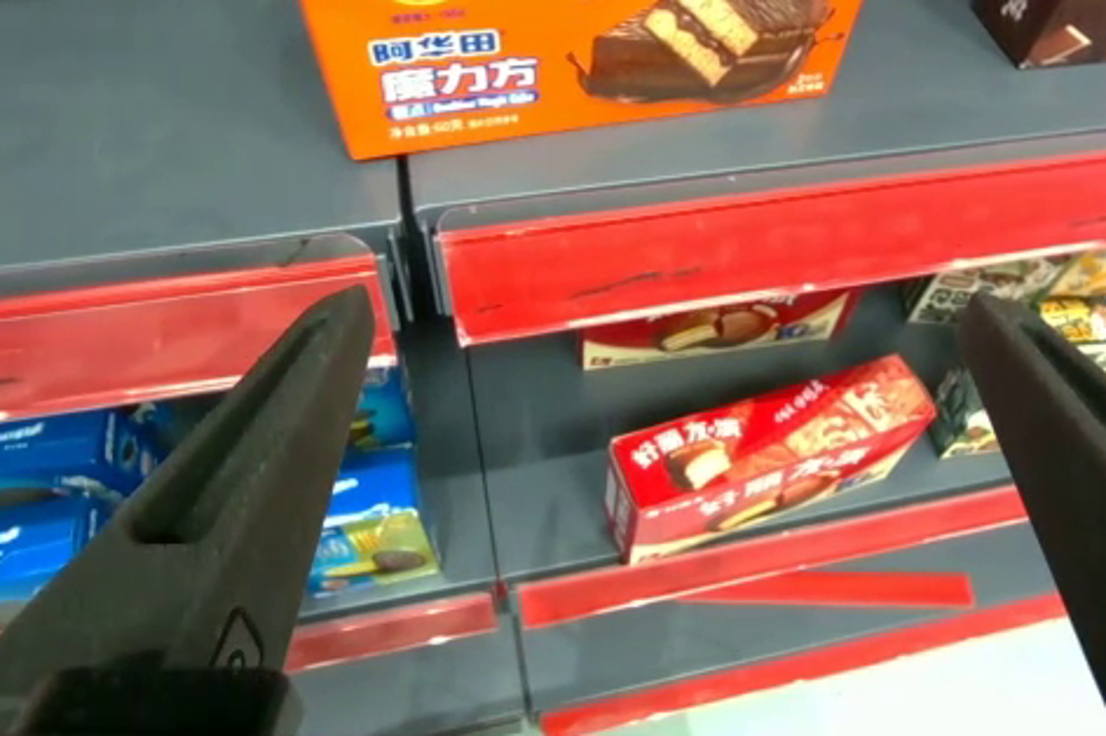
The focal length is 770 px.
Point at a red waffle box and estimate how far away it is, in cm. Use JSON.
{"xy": [743, 462], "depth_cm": 53.5}
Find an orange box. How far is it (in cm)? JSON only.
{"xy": [509, 24], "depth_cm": 22.9}
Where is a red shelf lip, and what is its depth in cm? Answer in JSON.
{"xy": [685, 254], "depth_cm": 26.6}
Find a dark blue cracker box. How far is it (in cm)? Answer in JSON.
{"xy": [71, 453], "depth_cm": 47.4}
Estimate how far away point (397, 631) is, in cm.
56.4
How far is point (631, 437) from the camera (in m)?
0.533
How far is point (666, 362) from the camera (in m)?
0.684
